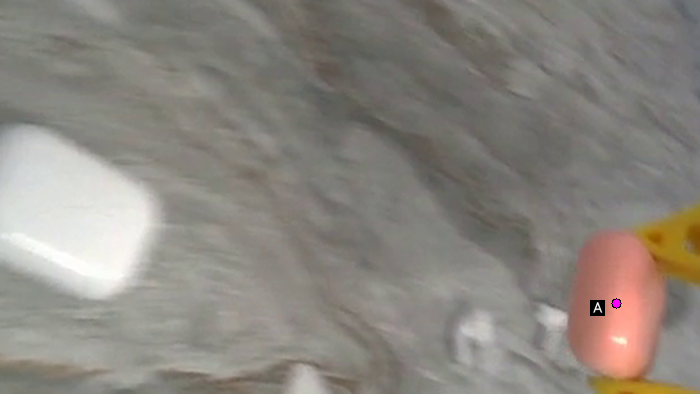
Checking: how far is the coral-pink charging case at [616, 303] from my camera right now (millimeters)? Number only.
221
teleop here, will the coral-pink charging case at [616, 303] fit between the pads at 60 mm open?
yes
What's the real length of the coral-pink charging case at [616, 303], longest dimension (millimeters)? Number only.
46
